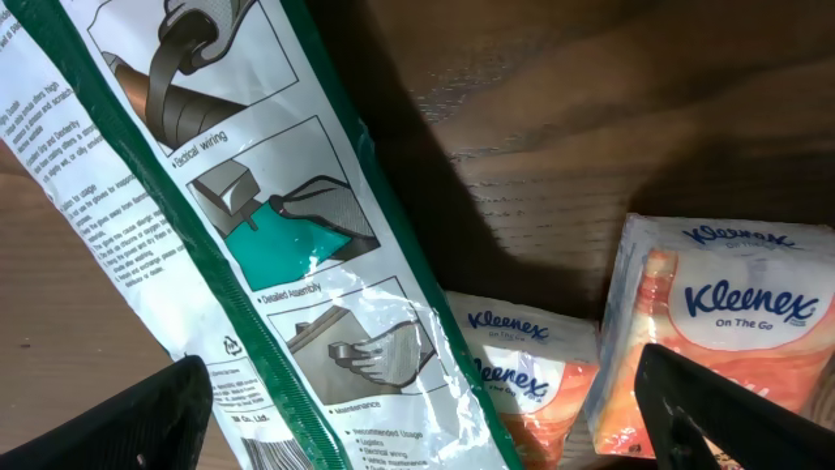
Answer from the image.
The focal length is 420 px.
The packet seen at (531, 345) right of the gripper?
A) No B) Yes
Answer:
B
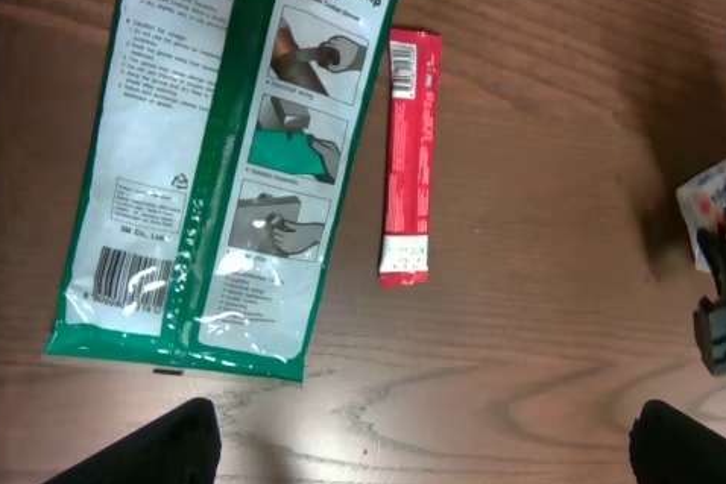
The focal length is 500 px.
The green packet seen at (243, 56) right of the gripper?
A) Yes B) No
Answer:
B
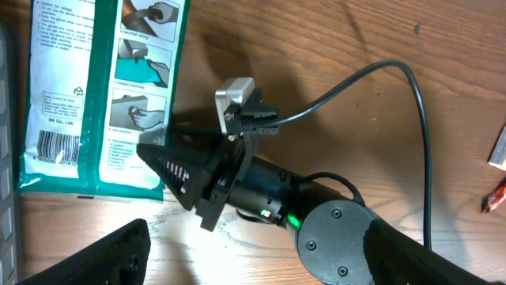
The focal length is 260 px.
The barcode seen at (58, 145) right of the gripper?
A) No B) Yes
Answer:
A
